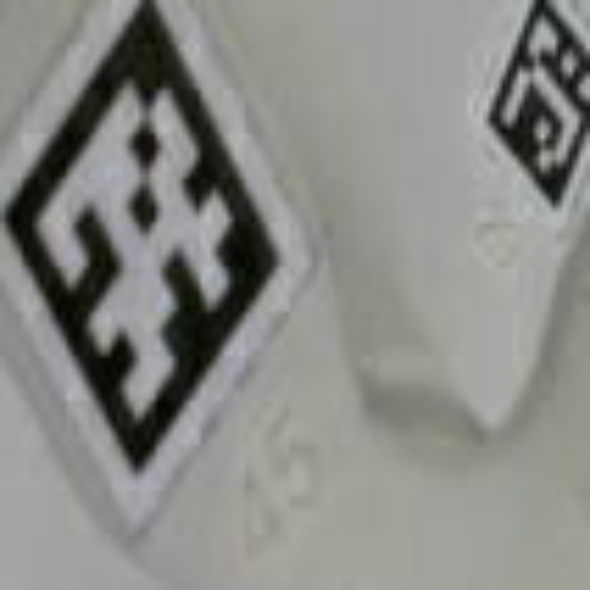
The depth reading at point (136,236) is 9 centimetres.
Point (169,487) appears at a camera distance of 9 centimetres.
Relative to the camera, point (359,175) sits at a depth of 20 centimetres.
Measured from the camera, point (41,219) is 9 centimetres away.
